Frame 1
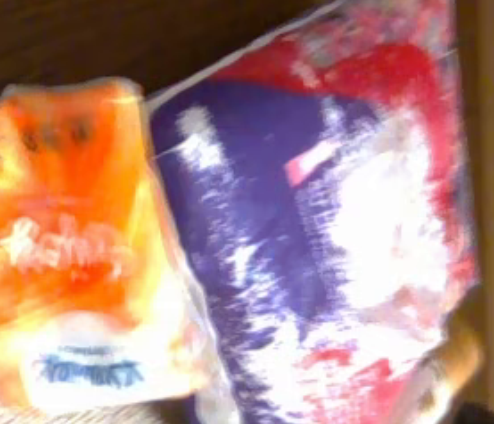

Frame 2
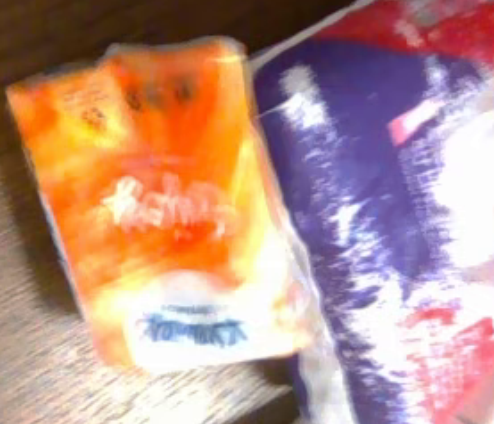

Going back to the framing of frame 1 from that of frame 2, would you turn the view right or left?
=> right
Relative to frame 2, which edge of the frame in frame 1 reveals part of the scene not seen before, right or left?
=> right
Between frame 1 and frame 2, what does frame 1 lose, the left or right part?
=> left
